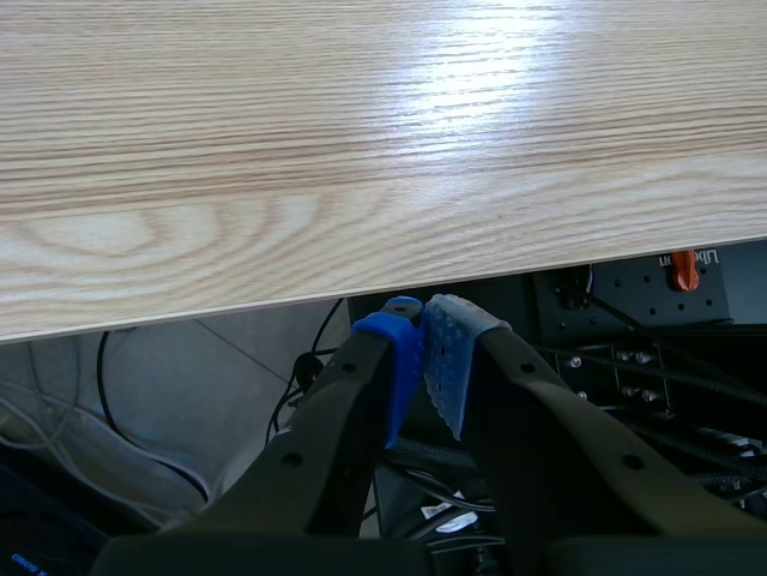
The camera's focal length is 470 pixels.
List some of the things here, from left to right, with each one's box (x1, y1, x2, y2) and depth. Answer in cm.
- white cable: [0, 397, 175, 516]; 78.0 cm
- black electronic device: [0, 449, 146, 576]; 71.2 cm
- black cable: [384, 462, 495, 512]; 35.5 cm
- black cable: [387, 437, 476, 469]; 36.4 cm
- black cable: [401, 506, 466, 540]; 35.9 cm
- black cable: [403, 467, 455, 494]; 36.6 cm
- black cable: [586, 294, 753, 390]; 41.0 cm
- black cable: [616, 418, 767, 480]; 32.1 cm

